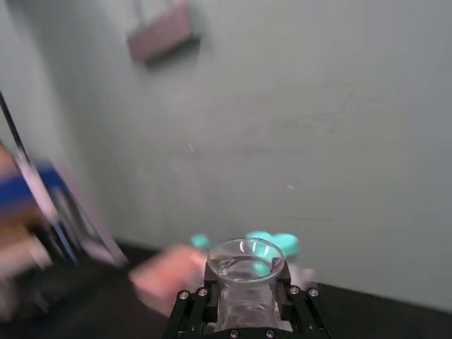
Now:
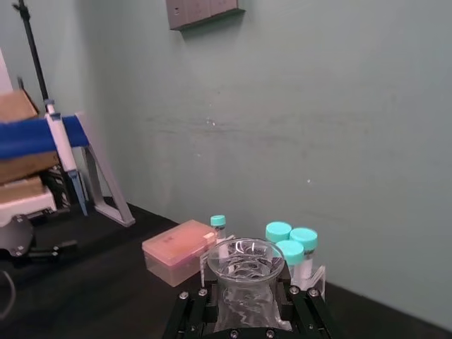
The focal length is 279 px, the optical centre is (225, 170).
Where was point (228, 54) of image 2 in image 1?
[192, 78]
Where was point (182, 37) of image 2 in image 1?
[146, 68]
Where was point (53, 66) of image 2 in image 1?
[25, 115]
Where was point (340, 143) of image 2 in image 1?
[310, 145]
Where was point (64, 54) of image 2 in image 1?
[35, 102]
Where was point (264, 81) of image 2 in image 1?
[230, 99]
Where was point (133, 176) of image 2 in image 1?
[120, 211]
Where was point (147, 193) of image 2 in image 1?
[136, 226]
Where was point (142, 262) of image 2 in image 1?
[133, 295]
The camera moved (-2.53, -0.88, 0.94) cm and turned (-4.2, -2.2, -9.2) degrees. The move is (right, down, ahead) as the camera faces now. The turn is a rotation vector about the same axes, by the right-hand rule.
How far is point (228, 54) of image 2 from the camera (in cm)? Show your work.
Same point in image 1: (192, 78)
Lens distortion: small
Without the rotation = (192, 78) rotated by (4.2, 2.2, 9.2) degrees = (219, 52)
Parallax in x = 219 - 228 = -9 px, too small to triangulate
Depth ~ 78.0 cm
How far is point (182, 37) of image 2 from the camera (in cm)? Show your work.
Same point in image 1: (146, 68)
Lens distortion: small
Without the rotation = (146, 68) rotated by (4.2, 2.2, 9.2) degrees = (174, 34)
Parallax in x = 174 - 182 = -8 px, too small to triangulate
Depth ~ 87.3 cm
